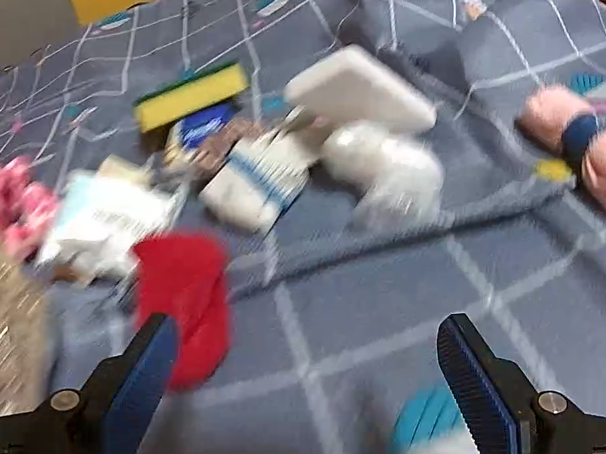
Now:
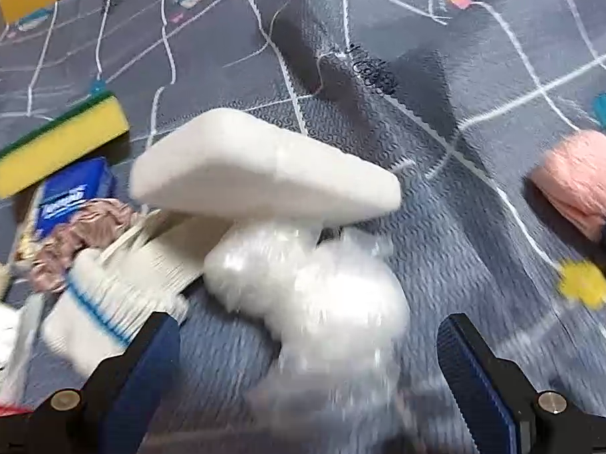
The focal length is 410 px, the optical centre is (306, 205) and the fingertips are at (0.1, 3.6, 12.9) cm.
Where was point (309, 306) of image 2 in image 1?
[389, 160]
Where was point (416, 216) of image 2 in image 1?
[445, 135]
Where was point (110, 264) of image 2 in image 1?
[261, 147]
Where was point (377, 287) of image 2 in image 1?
[427, 157]
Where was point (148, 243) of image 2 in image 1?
[285, 137]
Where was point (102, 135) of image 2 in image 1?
[226, 90]
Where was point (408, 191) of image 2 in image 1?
[439, 120]
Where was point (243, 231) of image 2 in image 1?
[348, 125]
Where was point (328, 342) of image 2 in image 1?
[400, 178]
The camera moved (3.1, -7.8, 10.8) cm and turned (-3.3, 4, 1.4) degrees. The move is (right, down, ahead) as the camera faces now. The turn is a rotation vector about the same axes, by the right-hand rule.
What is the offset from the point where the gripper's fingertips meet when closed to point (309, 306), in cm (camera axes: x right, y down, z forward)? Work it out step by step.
In image 1: (389, 160)
Lens distortion: small
Without the rotation = (389, 160) rotated by (3.3, -4, -1.4) degrees = (359, 135)
Disparity in y = 135 - 306 = -171 px
Pixels from centre = 135 - 205 = -70 px
Depth = (focal length * move down - pixels from centre * move ahead) / disparity = (410 * (-7.8) - (-70) * 10.8) / (-171) = (-3198 - (-756)) / (-171) = -2442 / (-171) = 14.3 cm
Right of the camera = (x - centre x) * depth / focal length = (309 - 306) * 14.3 / 410 = 0.1 cm
Down from the camera = (y - centre y) * depth / focal length = (306 - 205) * 14.3 / 410 = 3.5 cm
Offset = (right, down, depth) - fingertips = (0.1, 3.5, 14.3) - (0.1, 3.6, 12.9) = (0.0, -0.1, 1.4) cm
Would the fingertips close on that exact spot? maybe
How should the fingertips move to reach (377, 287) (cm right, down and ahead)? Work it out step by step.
In image 1: (427, 157)
Lens distortion: small
Without the rotation = (427, 157) rotated by (3.3, -4, -1.4) degrees = (396, 131)
Disparity in y = 131 - 287 = -156 px
Pixels from centre = 131 - 205 = -74 px
Depth = (focal length * move down - pixels from centre * move ahead) / disparity = (410 * (-7.8) - (-74) * 10.8) / (-156) = (-3198 - (-799.2)) / (-156) = -2398.8 / (-156) = 15.4 cm
Right of the camera = (x - centre x) * depth / focal length = (377 - 306) * 15.4 / 410 = 2.7 cm
Down from the camera = (y - centre y) * depth / focal length = (287 - 205) * 15.4 / 410 = 3.1 cm
Offset = (right, down, depth) - fingertips = (2.7, 3.1, 15.4) - (0.1, 3.6, 12.9) = (2.6, -0.5, 2.5) cm
Would the fingertips close on that exact spot? no
